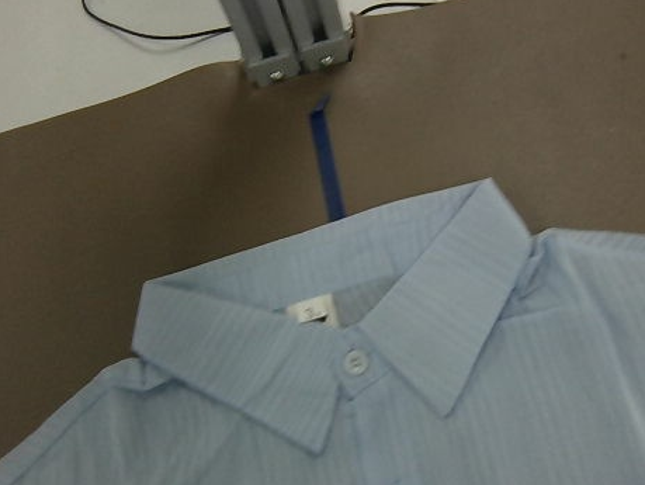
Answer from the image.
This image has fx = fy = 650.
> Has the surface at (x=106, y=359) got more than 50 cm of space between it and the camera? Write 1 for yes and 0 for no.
0
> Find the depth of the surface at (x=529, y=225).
34.7 cm.
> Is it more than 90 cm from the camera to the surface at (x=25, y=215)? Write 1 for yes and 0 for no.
0
